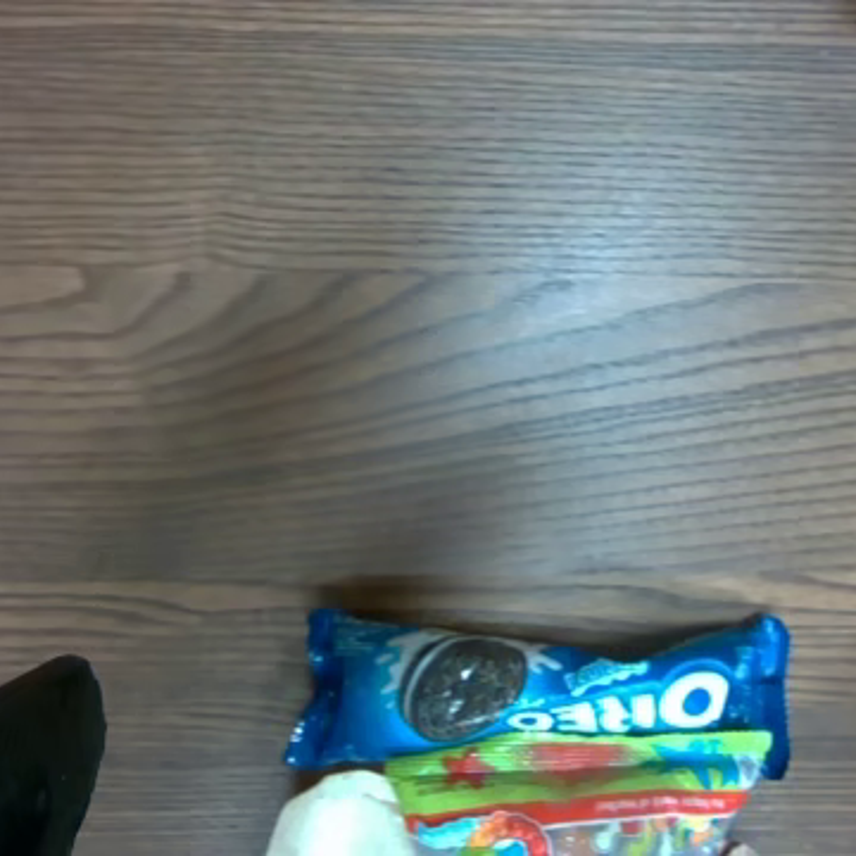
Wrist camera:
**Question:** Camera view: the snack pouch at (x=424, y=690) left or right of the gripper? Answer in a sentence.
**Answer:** From the hand's current position, the snack pouch at (x=424, y=690) is to the left.

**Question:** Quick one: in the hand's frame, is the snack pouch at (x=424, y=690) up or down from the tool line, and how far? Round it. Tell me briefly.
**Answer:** It's 0.14 meters down in the gripper's frame.

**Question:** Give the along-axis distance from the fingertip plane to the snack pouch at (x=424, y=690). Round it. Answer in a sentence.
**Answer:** The remaining forward travel before the fingers are even with the snack pouch at (x=424, y=690) is 0.14 meters.

